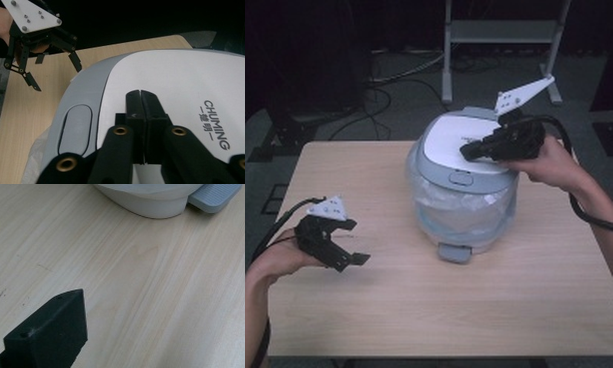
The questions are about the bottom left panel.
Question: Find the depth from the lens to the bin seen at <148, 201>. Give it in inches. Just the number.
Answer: 9.2

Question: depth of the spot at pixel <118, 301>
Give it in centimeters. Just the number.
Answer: 21.8

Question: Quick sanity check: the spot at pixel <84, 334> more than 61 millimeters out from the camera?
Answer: Yep

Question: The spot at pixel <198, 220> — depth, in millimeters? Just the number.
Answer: 254

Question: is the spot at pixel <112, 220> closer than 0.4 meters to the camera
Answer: Yep

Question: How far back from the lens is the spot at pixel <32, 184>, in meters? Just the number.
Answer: 0.304

